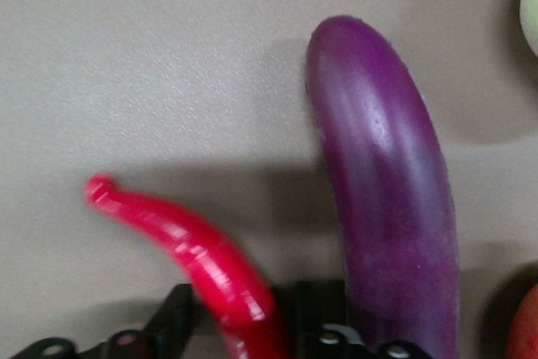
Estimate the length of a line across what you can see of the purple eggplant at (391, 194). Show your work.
Physical size ≈ 3.7 cm
Edges: (336, 204), (448, 184)
Size in the image = √((448 − 336)² + (204 − 184)²) = 114 px
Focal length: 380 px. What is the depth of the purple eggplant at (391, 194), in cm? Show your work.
Depth = focal length × physical size / size in the image = 380 × 3.7 / 114 = 12.3 cm
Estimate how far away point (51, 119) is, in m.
0.146
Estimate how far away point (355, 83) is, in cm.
12.2
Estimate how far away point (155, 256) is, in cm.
15.2
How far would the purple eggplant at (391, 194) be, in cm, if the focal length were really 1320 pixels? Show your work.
Depth = focal length × physical size / size in the image = 1320 × 3.7 / 114 = 42.8 cm
